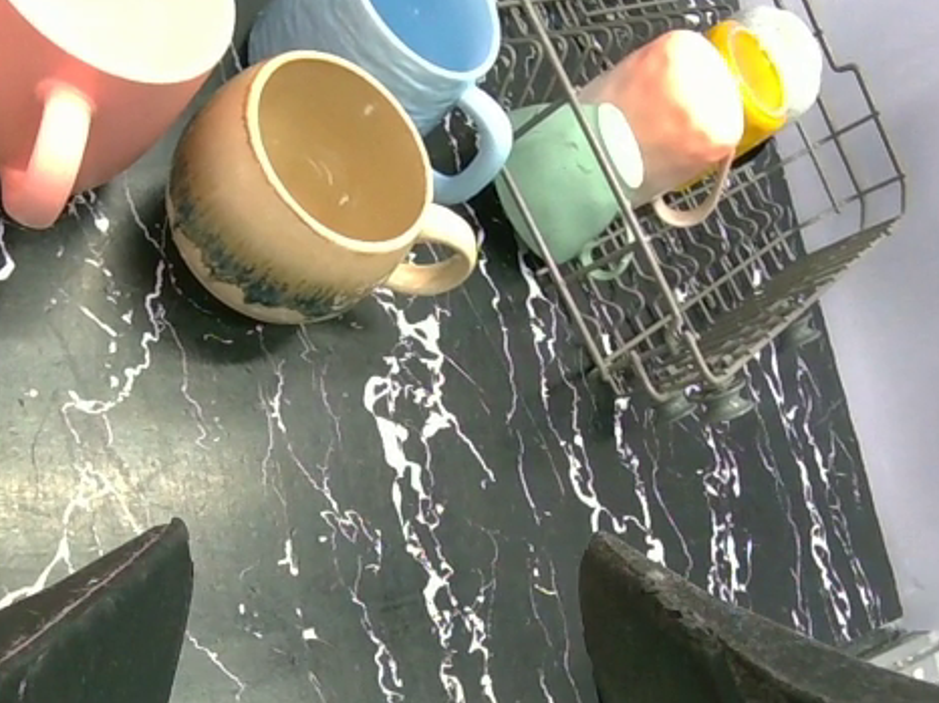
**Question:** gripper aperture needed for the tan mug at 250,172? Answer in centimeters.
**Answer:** 10.8 cm

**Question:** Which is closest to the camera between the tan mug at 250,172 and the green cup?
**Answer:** the tan mug

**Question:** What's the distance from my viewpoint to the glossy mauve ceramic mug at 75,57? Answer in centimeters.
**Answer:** 23.0 cm

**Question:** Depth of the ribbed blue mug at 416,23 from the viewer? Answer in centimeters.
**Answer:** 40.5 cm

